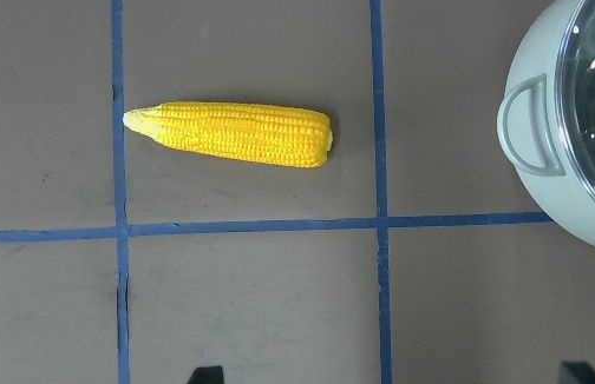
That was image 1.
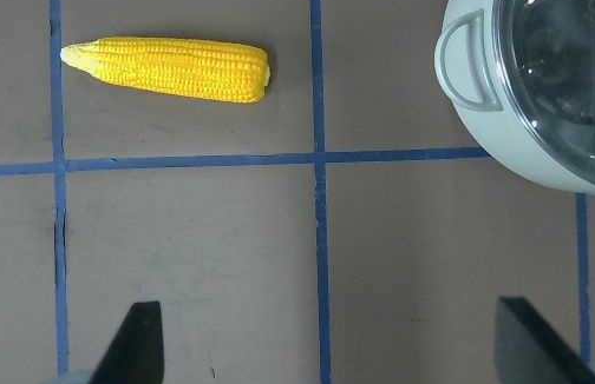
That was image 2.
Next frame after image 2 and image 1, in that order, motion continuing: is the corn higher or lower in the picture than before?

lower

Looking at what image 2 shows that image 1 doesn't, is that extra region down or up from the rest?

down

